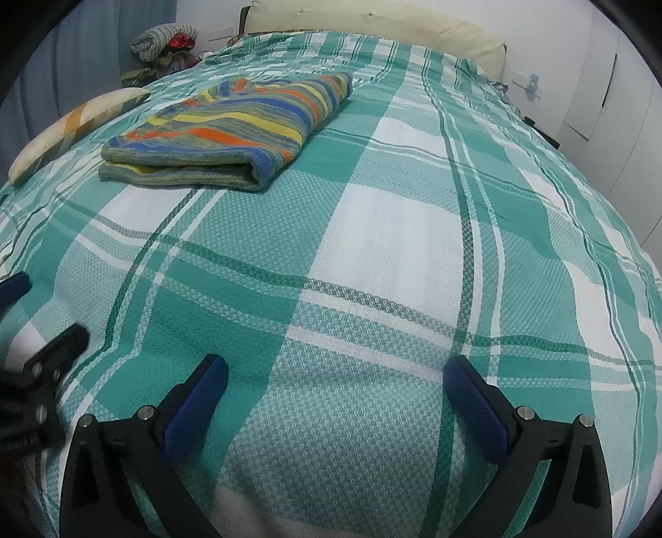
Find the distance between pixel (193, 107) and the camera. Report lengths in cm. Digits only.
16.9
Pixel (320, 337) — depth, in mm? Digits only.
87
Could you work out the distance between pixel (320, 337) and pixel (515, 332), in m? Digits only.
0.089
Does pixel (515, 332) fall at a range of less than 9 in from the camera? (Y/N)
Y
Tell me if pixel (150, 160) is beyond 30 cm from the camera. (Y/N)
N
